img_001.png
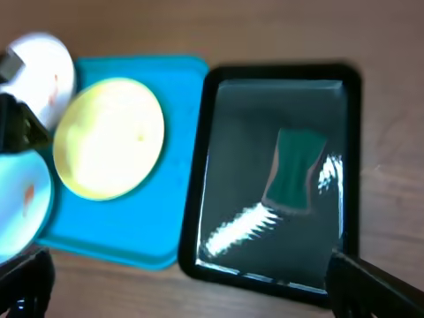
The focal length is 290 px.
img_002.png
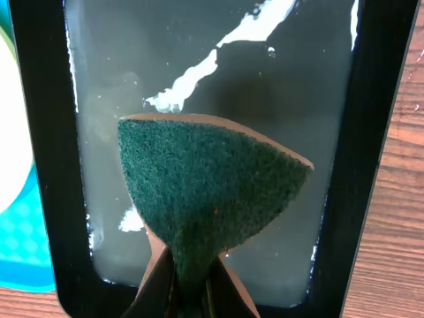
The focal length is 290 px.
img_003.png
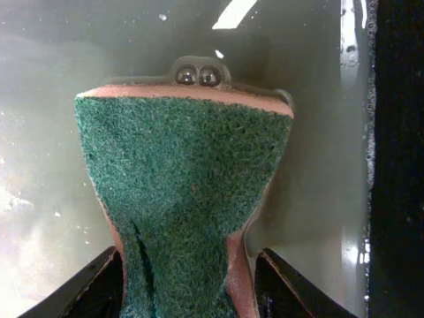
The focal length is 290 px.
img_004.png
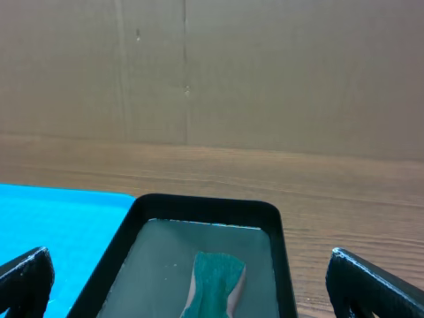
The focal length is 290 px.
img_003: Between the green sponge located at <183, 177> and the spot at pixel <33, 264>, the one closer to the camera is the green sponge located at <183, 177>.
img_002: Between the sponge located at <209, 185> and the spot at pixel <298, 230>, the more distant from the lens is the spot at pixel <298, 230>.
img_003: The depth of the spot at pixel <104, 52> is 8.7 centimeters.
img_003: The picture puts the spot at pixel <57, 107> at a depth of 9.2 centimeters.
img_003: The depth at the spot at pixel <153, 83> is 8.9 centimeters.
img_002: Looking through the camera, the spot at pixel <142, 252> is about 22.4 centimeters away.
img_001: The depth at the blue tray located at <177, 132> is 41.5 centimeters.
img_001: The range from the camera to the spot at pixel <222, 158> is 39.0 centimeters.
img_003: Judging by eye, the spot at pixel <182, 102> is 6.3 centimeters from the camera.
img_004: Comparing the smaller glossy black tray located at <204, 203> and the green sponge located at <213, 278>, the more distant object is the smaller glossy black tray.
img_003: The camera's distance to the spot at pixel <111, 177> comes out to 7.0 centimeters.
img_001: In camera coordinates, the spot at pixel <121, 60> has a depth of 46.0 centimeters.
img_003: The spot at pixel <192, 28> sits 8.5 centimeters from the camera.
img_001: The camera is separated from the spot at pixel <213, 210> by 37.4 centimeters.
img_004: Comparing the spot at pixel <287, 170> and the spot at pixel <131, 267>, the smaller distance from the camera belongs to the spot at pixel <131, 267>.
